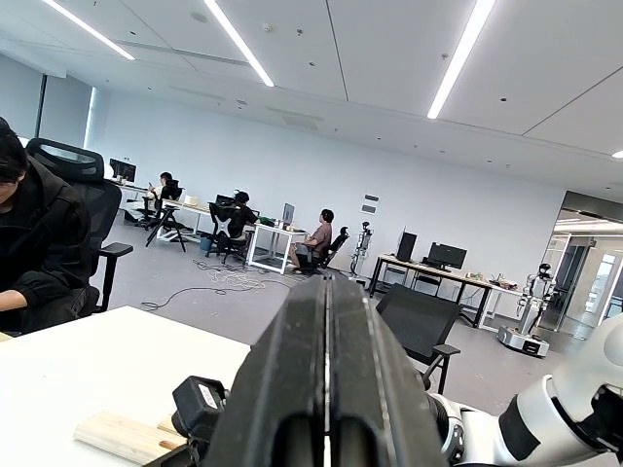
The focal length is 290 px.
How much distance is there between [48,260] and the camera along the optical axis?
3.139ft

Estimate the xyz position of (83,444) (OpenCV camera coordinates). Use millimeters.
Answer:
(-266, 208, 326)

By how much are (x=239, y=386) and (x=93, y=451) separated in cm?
39.5

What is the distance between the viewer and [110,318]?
0.61m

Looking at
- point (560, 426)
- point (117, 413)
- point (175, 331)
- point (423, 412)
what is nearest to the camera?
point (423, 412)

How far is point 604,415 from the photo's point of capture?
0.23 m

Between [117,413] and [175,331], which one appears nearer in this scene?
[117,413]

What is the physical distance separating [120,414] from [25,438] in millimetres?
92

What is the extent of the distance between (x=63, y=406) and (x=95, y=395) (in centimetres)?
3.8

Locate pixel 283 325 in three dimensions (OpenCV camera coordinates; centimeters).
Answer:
(-0.9, 1.6, 6.8)

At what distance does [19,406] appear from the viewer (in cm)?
34.5

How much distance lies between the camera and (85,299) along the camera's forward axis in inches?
41.62

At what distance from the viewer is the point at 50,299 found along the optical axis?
3.079 ft

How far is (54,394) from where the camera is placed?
38.0cm

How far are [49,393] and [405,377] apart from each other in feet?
1.68

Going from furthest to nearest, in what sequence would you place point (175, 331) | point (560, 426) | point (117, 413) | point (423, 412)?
point (175, 331) > point (117, 413) > point (560, 426) > point (423, 412)

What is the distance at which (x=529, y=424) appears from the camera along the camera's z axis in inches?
10.59

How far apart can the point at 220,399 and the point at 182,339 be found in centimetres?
42.8

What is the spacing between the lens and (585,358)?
0.25 meters

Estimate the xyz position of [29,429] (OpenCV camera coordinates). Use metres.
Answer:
(-0.326, 0.192, 0.321)

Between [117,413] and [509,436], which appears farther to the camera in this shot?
[117,413]

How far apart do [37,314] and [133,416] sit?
84.6cm
